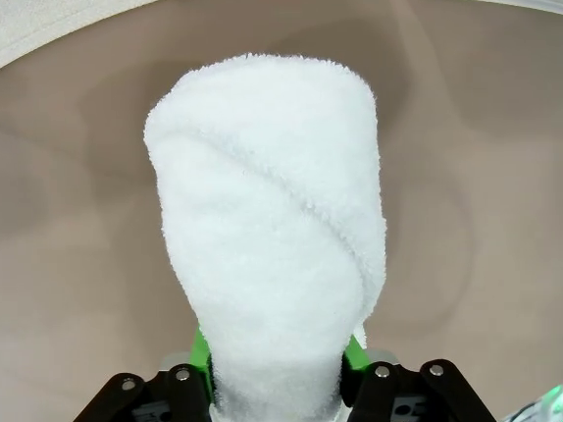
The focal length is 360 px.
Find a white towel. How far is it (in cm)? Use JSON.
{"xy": [269, 235], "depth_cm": 9.0}
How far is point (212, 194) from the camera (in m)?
0.089
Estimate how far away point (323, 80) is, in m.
0.087
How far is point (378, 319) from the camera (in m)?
0.186
